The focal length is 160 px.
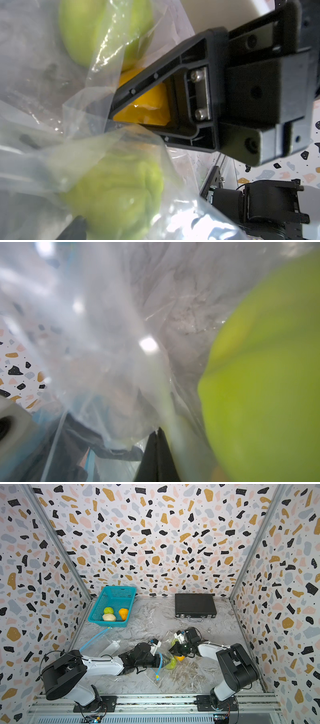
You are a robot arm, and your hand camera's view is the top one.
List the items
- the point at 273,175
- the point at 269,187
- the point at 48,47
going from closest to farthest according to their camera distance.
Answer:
the point at 48,47 < the point at 269,187 < the point at 273,175

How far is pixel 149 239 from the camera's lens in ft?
0.62

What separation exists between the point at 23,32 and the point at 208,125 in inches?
5.57

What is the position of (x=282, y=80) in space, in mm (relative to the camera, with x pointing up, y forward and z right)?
(15, 74, 49)

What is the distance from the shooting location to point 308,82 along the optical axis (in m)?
0.08

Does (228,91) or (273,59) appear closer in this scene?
(273,59)

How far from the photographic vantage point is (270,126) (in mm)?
80

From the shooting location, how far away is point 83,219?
3.16 inches

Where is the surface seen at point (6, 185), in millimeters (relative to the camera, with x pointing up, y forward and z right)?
(-38, 85, -97)

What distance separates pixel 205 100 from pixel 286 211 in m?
0.28

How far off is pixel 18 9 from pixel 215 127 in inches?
6.11

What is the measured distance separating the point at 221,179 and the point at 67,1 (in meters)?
0.46

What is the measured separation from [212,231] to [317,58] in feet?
1.07

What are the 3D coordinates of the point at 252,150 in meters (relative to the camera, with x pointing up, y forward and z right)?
(-0.014, 0.084, 0.045)

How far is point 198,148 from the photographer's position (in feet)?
0.33

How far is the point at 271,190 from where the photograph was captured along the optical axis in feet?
0.96

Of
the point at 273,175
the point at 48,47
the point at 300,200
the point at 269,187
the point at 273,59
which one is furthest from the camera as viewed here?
the point at 273,175

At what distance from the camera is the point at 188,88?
9.9 centimetres

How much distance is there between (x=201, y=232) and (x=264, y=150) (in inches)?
1.90

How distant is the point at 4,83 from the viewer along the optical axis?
0.303ft

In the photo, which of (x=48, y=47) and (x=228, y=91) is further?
(x=48, y=47)

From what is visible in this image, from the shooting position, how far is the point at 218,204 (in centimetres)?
32.7

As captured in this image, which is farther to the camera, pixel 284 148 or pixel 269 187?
pixel 269 187
